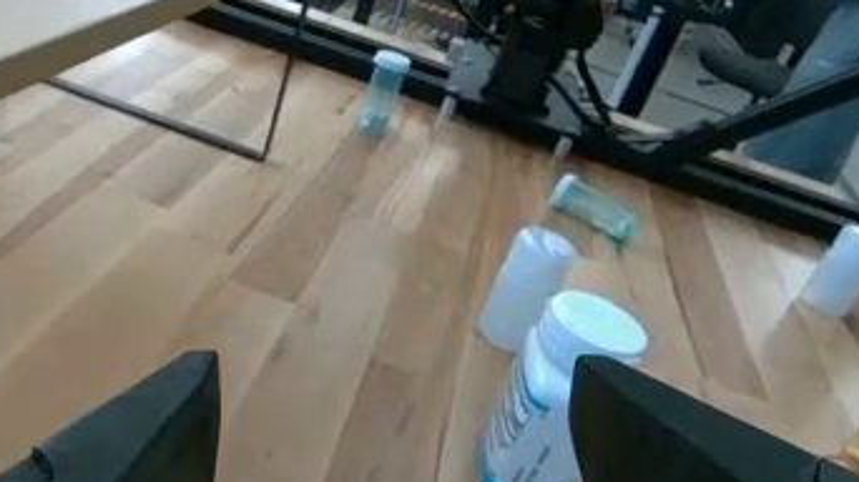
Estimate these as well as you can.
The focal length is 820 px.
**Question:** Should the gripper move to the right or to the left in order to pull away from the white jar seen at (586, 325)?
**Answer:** left

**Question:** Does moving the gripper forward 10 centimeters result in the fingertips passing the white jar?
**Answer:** no

